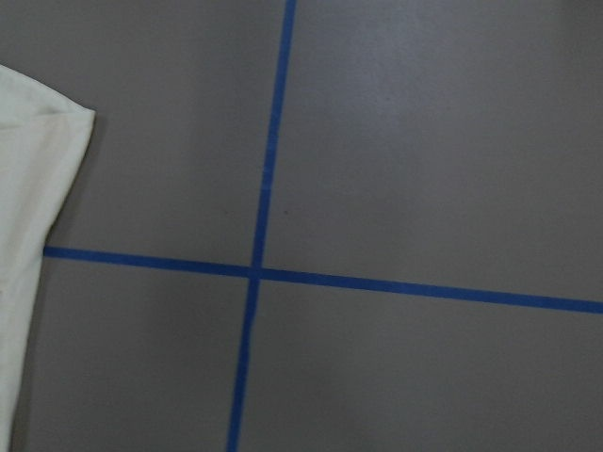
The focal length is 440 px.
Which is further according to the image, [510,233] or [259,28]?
[259,28]

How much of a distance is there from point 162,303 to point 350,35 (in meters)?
0.302

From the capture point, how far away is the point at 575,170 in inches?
15.21

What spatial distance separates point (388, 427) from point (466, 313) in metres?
0.120

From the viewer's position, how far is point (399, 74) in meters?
0.401

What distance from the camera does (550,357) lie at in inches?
14.70

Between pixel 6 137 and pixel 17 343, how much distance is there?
0.194m

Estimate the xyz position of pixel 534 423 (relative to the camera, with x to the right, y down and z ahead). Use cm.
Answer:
(19.7, 16.9, 36.9)

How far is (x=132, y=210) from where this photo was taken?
402 millimetres

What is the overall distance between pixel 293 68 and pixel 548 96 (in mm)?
234

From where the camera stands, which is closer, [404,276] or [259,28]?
[404,276]

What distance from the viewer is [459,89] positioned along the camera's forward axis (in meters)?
0.397

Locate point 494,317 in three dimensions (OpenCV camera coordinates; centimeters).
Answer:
(16.6, 8.1, 37.8)

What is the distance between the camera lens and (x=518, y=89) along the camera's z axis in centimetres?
39.5

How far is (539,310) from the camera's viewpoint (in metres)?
0.377

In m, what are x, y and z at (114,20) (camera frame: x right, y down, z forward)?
(-0.182, -0.198, 0.420)

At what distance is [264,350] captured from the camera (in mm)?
384

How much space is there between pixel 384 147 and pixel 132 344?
0.946 feet

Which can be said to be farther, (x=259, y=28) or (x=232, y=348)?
(x=259, y=28)

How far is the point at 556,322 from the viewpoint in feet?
1.232

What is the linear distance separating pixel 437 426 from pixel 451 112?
0.276 m
